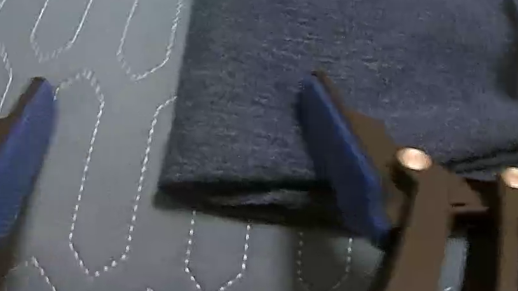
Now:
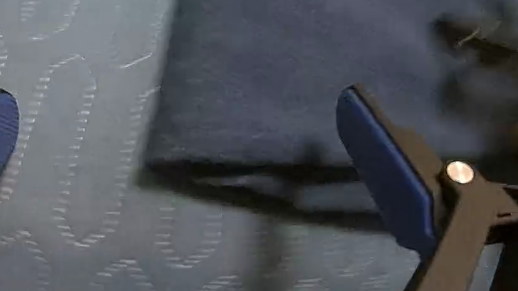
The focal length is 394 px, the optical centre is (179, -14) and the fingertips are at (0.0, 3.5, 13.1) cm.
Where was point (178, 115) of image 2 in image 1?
[190, 130]
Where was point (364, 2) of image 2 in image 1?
out of view
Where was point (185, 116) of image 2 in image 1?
[197, 130]
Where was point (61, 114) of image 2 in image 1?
[70, 136]
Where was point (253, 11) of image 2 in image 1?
out of view
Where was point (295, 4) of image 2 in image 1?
out of view
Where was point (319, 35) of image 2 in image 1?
[353, 17]
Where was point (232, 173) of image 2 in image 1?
[255, 189]
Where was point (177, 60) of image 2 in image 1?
[192, 65]
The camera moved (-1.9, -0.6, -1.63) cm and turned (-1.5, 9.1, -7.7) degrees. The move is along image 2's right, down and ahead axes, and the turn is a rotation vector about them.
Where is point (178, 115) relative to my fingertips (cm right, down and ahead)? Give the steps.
Match in image 1: (190, 130)
Lens distortion: small
Without the rotation = (190, 130) rotated by (1.5, -9.1, 7.7) degrees = (109, 116)
Disparity in x = 109 - 178 = -69 px
Pixels from centre = 109 - 179 = -70 px
Depth = (focal length * move right - pixels from centre * move ahead) / disparity = (394 * (-1.9) - (-70) * (-1.63)) / (-69) = (-748.6 - 114.1) / (-69) = -862.7 / (-69) = 12.5 cm
Right of the camera ~ -0.1 cm
Down from the camera ~ 4.3 cm
Offset = (right, down, depth) - fingertips = (-0.1, 4.3, 12.5) - (0.0, 3.5, 13.1) = (-0.1, 0.8, -0.6) cm
Would the fingertips close on that exact spot? yes
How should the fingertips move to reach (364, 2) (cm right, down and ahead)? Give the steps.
Match in image 1: out of view, so can't triangulate
Estimated depth ~ 19.3 cm
Right of the camera ~ 9.8 cm
Down from the camera ~ 0.9 cm
Offset = (right, down, depth) - fingertips = (9.8, 0.9, 19.3) - (0.0, 3.5, 13.1) = (9.8, -2.6, 6.2) cm
Would the fingertips close on that exact spot? no
